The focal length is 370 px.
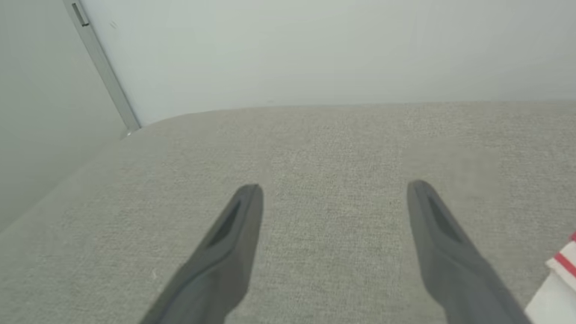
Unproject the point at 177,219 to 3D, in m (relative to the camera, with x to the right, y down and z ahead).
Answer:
(-0.079, 0.042, 0.282)

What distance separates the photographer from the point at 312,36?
1.811ft

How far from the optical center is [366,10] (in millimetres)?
504

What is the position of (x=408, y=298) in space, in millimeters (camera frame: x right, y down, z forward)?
(61, 70, 178)

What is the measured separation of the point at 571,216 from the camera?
19.2 centimetres

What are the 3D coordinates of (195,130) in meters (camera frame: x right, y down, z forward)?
(-0.101, -0.036, 0.433)

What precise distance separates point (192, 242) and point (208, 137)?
0.546ft

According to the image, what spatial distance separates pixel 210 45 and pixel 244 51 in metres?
0.06

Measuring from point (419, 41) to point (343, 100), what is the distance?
0.15 metres

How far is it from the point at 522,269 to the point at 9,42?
66.3cm

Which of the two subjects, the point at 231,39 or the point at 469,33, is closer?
the point at 469,33

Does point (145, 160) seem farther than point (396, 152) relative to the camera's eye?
Yes

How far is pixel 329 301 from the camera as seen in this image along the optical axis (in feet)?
0.62

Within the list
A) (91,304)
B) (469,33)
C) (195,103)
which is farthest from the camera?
(195,103)

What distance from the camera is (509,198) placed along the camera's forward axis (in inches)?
8.54

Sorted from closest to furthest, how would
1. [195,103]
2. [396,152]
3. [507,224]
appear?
[507,224] → [396,152] → [195,103]

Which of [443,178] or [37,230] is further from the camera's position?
[37,230]

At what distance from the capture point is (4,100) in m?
0.55

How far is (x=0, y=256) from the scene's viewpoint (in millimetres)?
311

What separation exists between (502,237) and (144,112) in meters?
0.69

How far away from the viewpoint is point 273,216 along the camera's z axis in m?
0.26

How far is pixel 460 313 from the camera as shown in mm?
65

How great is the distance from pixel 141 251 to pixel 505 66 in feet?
1.63
